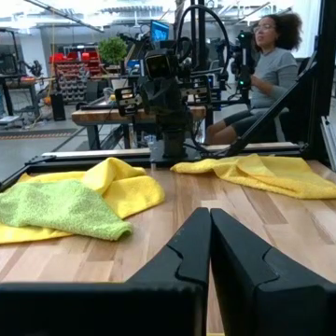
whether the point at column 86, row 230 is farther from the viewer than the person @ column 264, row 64 nope
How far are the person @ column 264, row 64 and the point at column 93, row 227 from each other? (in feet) 6.4
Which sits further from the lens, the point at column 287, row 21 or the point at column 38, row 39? point at column 38, row 39
